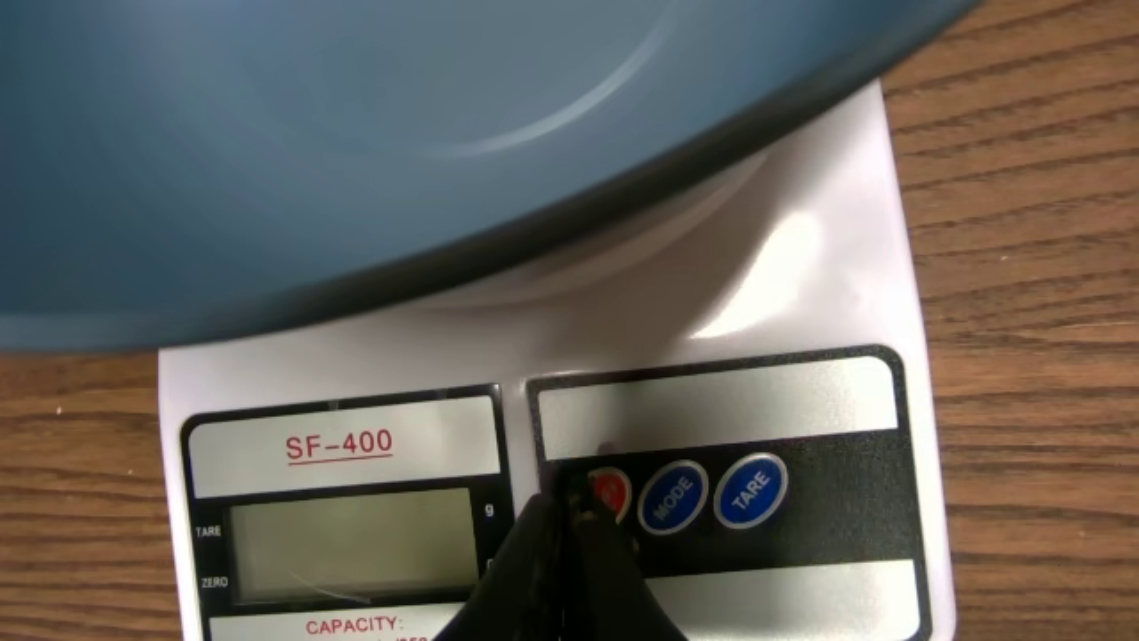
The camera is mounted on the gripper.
If the red button @ (x=611, y=483) tows the display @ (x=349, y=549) behind it, which way is the pair heading in the image, left or right?
=> right
Camera's view: is leftward or rightward the way to push the display so it ends up touching the red button @ (x=611, y=483)?
=> rightward
